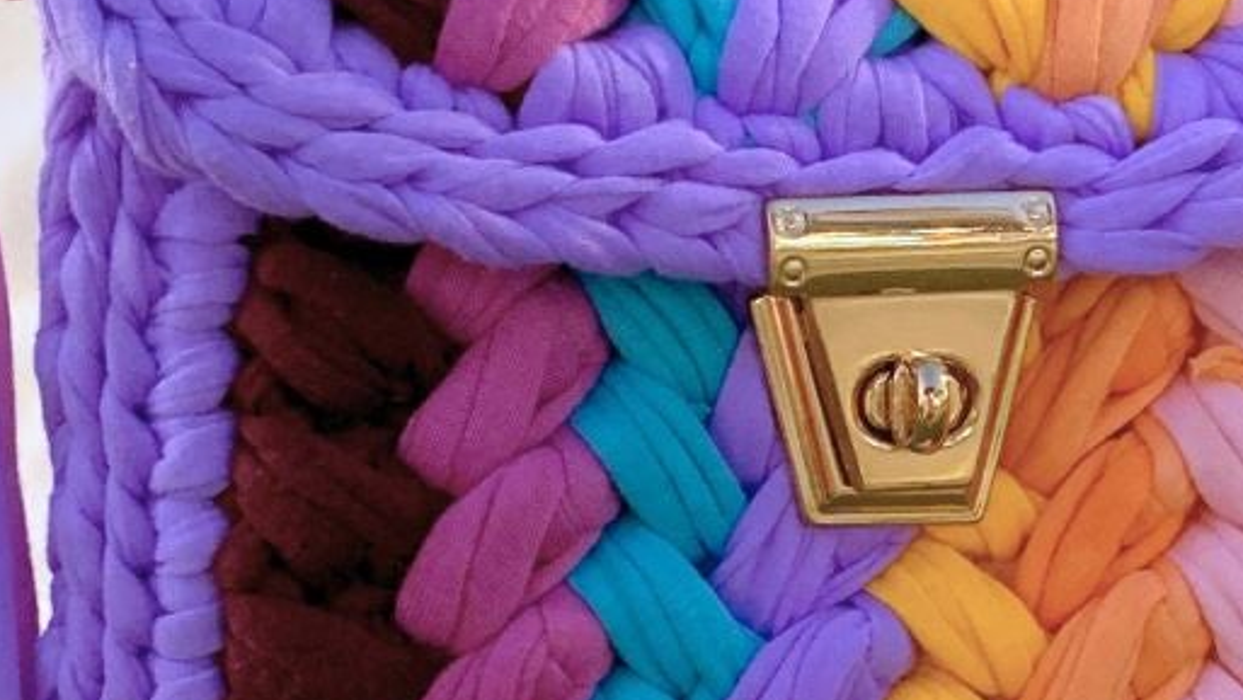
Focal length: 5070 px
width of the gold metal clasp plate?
4.1 cm, roughly.
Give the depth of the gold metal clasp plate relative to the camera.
The depth is 62.2 cm.
